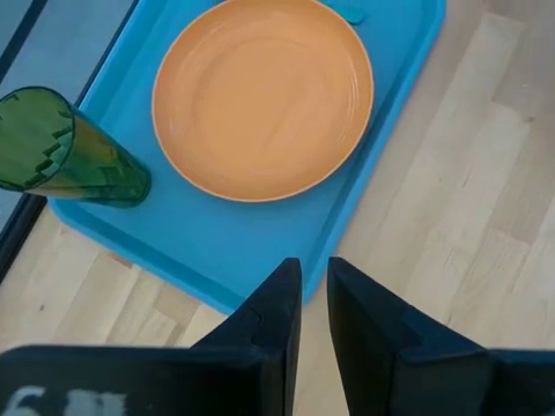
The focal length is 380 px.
The camera's distance to the point at (259, 108) comes out to 0.438 m.
The camera's distance to the point at (431, 274) comes out to 0.386 m.
The camera's distance to the point at (140, 188) comes out to 0.424 m.
The camera's distance to the point at (380, 282) comes out to 0.392 m.
The camera's distance to the point at (422, 58) comes out to 0.409 m.
